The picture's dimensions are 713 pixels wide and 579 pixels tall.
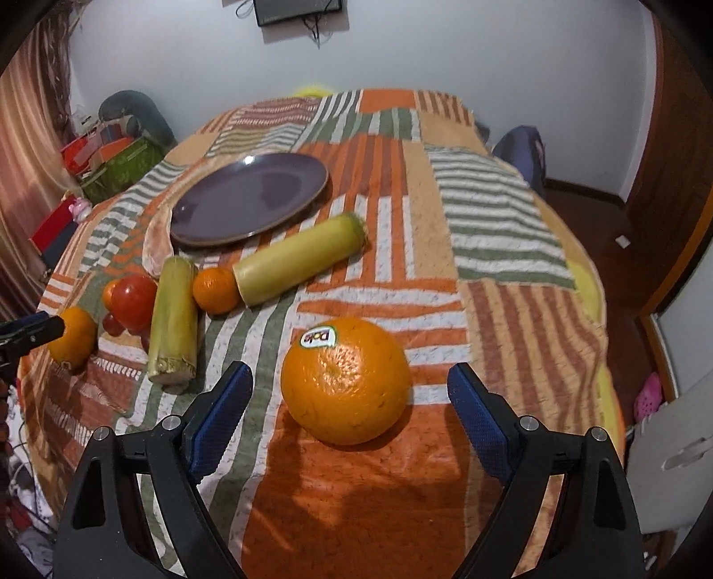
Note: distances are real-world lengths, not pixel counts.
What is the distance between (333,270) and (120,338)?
20.3cm

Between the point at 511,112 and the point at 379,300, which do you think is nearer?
the point at 379,300

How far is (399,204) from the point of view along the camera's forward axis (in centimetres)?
26.0

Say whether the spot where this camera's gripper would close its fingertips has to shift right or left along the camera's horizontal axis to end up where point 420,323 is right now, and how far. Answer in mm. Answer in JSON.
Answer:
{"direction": "right", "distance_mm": 45}

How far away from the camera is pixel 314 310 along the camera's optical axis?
0.191m

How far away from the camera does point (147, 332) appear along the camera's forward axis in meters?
0.170

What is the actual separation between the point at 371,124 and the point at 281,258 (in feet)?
1.124

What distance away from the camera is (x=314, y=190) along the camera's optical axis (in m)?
0.270

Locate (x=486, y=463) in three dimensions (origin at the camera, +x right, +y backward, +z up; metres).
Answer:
(0.043, -0.066, -0.052)

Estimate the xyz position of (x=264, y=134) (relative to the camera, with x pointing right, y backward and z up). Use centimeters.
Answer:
(-16.8, -46.5, 32.1)

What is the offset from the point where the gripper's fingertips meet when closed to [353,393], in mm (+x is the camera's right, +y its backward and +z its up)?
(1, 16, -6)

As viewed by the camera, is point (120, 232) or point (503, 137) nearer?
point (120, 232)

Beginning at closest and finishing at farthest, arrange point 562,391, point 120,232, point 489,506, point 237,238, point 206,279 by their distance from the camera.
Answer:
point 489,506 → point 562,391 → point 206,279 → point 237,238 → point 120,232

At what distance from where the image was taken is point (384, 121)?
39.9 centimetres

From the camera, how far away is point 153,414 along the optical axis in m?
0.133

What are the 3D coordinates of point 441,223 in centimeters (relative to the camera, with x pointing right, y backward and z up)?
(8.5, -23.7, 6.5)

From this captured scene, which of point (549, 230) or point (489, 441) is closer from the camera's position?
point (489, 441)

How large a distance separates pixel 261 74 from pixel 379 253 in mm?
1403

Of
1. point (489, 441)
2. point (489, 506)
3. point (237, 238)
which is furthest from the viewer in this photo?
point (237, 238)

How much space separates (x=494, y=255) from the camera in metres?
0.210

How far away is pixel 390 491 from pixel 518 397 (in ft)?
0.289

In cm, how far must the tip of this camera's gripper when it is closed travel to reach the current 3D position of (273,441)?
6.4

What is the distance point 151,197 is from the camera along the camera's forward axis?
36.4 cm

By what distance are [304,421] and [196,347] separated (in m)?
0.096

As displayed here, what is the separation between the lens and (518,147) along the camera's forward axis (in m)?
0.986

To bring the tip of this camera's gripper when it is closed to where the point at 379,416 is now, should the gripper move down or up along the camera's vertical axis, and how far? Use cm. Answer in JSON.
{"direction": "down", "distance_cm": 1.8}

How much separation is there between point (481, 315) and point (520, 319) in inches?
1.25
